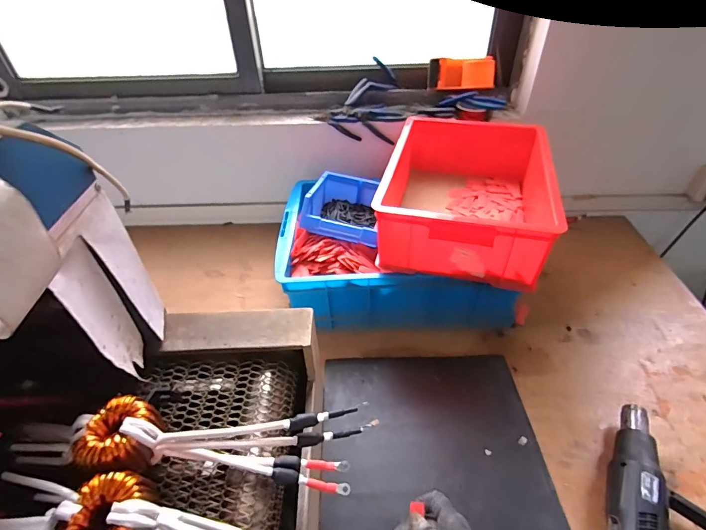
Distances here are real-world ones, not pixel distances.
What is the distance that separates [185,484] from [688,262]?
4.187 ft

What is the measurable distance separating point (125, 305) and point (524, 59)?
96.0 cm

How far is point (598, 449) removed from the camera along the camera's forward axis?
2.061 feet

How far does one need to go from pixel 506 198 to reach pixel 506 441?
0.50 m

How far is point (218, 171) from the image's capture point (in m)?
1.05

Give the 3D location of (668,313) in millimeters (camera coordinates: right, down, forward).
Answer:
(675, 104, 826)

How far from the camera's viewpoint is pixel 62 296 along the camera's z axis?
0.38 m

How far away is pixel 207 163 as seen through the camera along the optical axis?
3.398 ft

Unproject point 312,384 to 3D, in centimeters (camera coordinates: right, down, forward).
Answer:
(-6.2, 18.2, 58.6)

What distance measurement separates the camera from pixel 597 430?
654 mm

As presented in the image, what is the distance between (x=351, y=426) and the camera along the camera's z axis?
26.52 inches

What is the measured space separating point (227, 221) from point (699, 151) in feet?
4.12

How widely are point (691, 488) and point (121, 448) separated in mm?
790

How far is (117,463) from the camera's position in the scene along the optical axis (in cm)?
40.1

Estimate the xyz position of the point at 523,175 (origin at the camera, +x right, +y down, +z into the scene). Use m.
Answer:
(0.389, -0.205, 0.881)

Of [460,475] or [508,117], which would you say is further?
[508,117]

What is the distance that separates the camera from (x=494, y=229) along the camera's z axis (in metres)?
0.60

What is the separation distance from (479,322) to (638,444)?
12.21 inches

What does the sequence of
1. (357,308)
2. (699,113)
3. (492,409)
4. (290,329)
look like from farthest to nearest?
(699,113), (357,308), (492,409), (290,329)

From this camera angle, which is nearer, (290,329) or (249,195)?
(290,329)

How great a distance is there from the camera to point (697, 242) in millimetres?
1019

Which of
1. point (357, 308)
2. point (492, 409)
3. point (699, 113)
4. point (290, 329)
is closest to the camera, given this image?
point (290, 329)

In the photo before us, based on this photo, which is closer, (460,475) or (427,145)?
(460,475)
